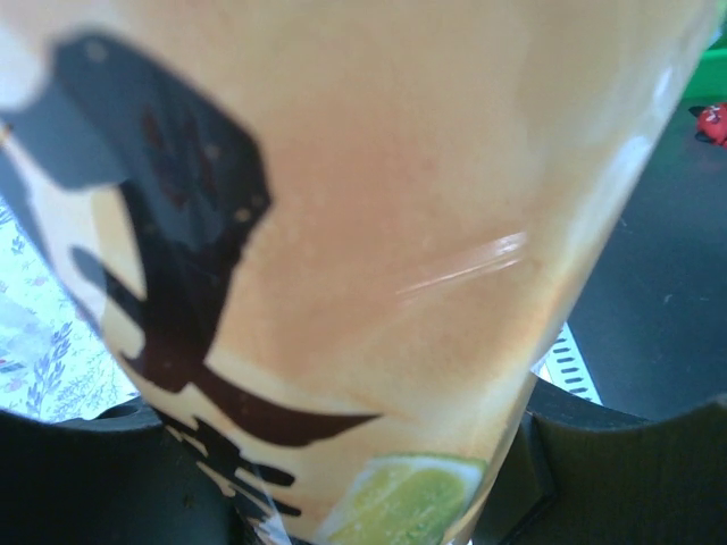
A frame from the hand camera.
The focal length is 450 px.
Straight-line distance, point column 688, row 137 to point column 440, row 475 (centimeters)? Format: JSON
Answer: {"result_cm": 76.9}
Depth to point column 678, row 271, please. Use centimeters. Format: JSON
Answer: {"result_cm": 52.3}
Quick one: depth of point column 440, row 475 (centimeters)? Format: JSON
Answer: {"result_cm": 7.1}
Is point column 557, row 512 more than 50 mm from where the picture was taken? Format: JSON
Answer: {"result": true}
